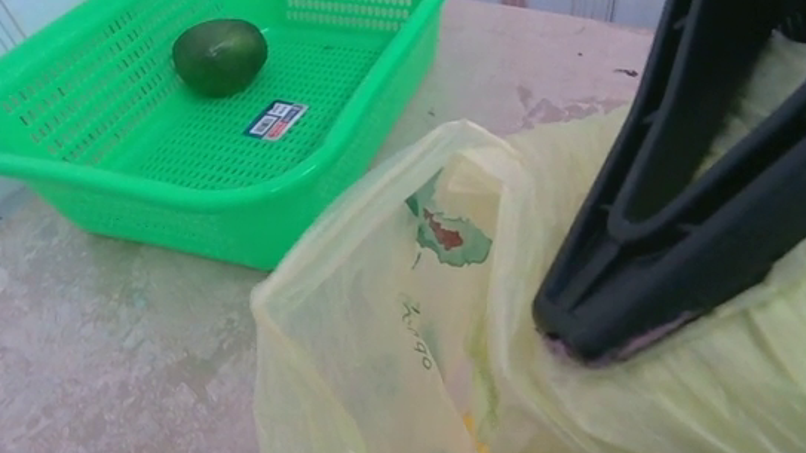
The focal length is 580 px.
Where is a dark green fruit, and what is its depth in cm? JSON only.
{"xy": [218, 55], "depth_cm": 48.6}
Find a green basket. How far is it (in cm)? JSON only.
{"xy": [140, 159], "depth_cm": 47.1}
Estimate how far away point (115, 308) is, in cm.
37.6
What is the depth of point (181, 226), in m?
0.35
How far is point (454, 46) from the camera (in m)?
0.58
